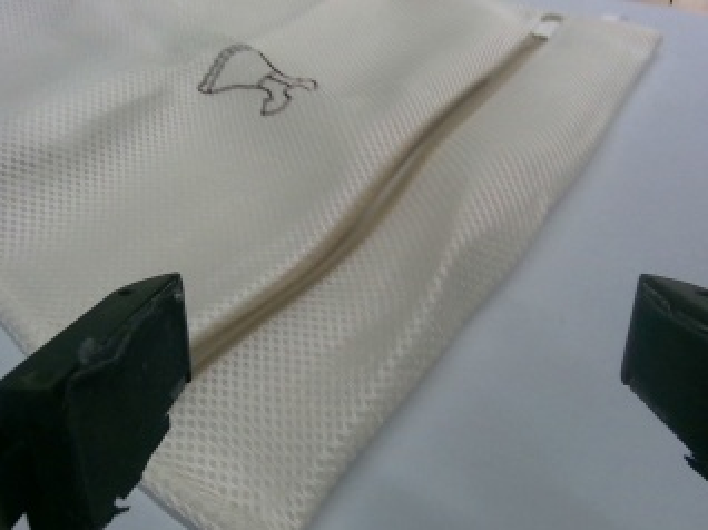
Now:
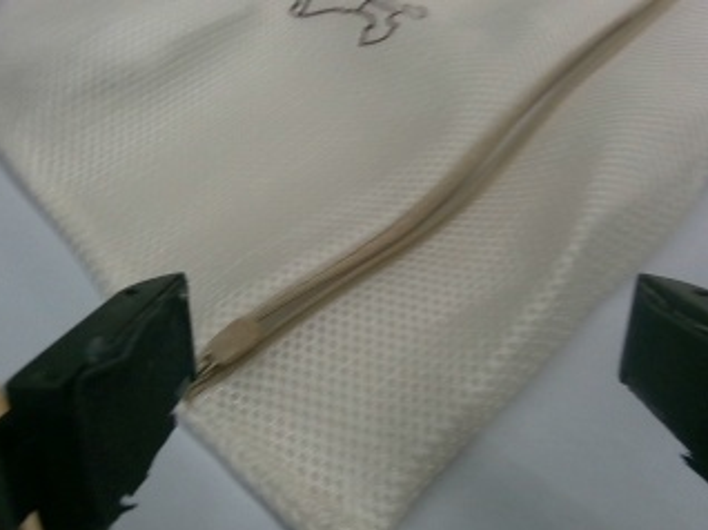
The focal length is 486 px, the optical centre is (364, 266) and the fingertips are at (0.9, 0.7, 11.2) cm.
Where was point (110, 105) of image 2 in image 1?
[29, 184]
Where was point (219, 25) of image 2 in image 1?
[132, 105]
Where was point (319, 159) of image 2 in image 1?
[229, 216]
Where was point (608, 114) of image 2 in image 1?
[469, 159]
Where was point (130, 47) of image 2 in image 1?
[47, 130]
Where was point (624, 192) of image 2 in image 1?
[483, 221]
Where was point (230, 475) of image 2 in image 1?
[156, 502]
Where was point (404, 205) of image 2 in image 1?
[304, 250]
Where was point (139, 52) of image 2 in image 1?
[56, 134]
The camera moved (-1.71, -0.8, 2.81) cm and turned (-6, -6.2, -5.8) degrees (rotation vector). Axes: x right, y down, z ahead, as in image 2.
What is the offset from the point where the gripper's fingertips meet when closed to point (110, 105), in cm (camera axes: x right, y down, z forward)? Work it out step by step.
In image 1: (29, 184)
Lens distortion: small
With the camera's turn undone = (29, 184) rotated by (6, 6.2, 5.8) degrees = (106, 108)
Disparity in x = 106 - 110 = -4 px, too small to triangulate
Estimated depth ≈ 22.7 cm
Right of the camera ≈ -12.0 cm
Down from the camera ≈ -7.6 cm
From the fingertips = (right, down, depth) - fingertips = (-12.0, -7.6, 22.7) - (0.9, 0.7, 11.2) = (-12.9, -8.3, 11.5) cm
If I closed now, would that point be between the fingertips? no
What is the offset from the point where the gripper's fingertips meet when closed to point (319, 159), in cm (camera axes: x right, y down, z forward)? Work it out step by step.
In image 1: (229, 216)
Lens distortion: small
With the camera's turn undone = (229, 216) rotated by (6, 6.2, 5.8) degrees = (291, 155)
Disparity in x = 291 - 319 = -28 px
Pixels from centre = 291 - 364 = -73 px
Depth = (focal length × move right - pixels from centre × move ahead) / disparity = (486 × (-1.71) - (-73) × 2.81) / (-28) = (-831.06 - (-205.13)) / (-28) = -625.93 / (-28) = 22.4 cm
Right of the camera = (x - centre x) × depth / focal length = (319 - 364) × 22.4 / 486 = -2.1 cm
Down from the camera = (y - centre y) × depth / focal length = (159 - 266) × 22.4 / 486 = -4.9 cm
From the fingertips = (right, down, depth) - fingertips = (-2.1, -4.9, 22.4) - (0.9, 0.7, 11.2) = (-3.0, -5.6, 11.2) cm
If I closed now, would that point be between the fingertips? no
